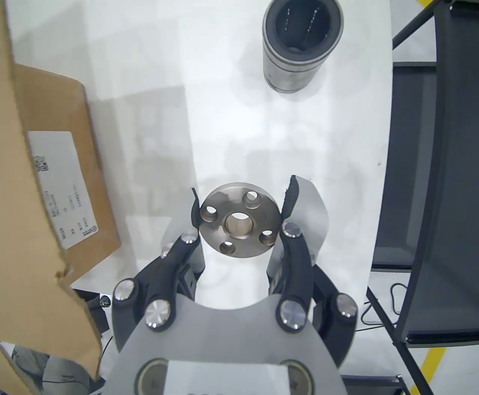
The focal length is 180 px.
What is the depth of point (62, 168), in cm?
18.6
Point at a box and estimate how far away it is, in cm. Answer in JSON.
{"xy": [69, 238], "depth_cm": 18.9}
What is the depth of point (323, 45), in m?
0.106
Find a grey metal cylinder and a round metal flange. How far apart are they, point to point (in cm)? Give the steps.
Grey metal cylinder: at (301, 32), depth ≈ 12.7 cm
Round metal flange: at (252, 211), depth ≈ 10.9 cm
Difference in the image plane ≈ 14.0 cm
Depth difference = 12.7 − 10.9 = 1.8 cm
Straight-line distance = √(difference in the image plane² + depth difference²) = √(14.0² + 1.8²) = 14.1 cm
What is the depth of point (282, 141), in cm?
19.0
